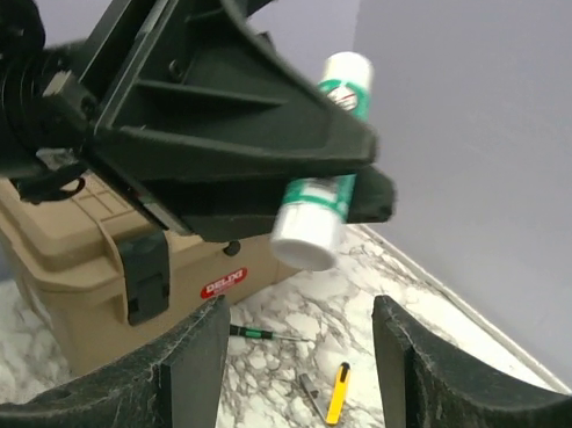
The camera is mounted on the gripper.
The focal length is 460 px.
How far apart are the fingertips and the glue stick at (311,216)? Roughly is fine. About 0.04 m from the glue stick at (311,216).
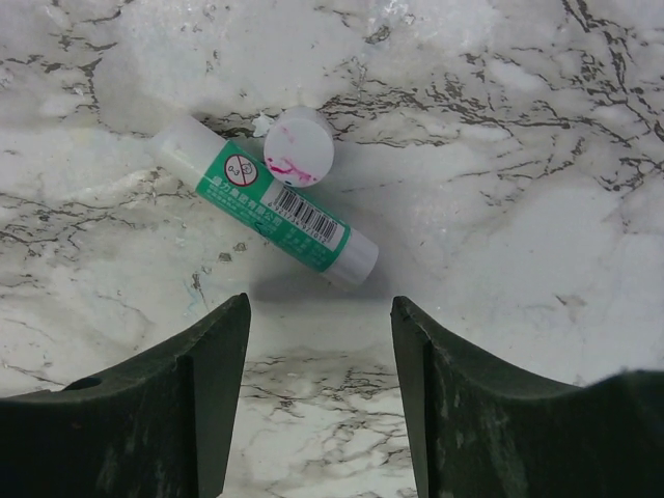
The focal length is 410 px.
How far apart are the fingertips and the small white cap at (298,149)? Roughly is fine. About 0.06 m from the small white cap at (298,149).
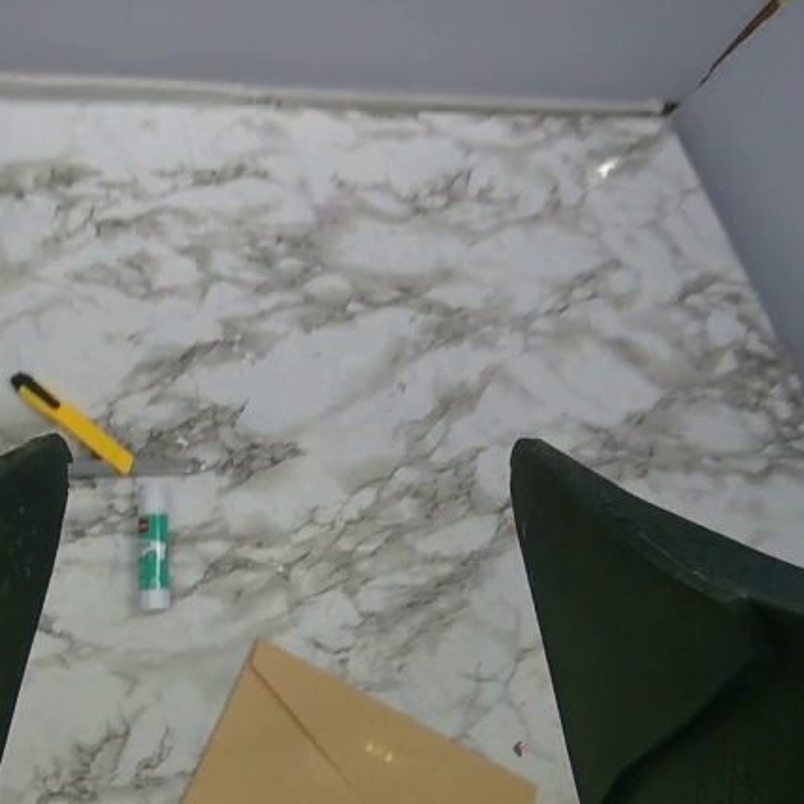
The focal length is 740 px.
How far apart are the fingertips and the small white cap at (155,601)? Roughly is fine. About 0.35 m from the small white cap at (155,601).
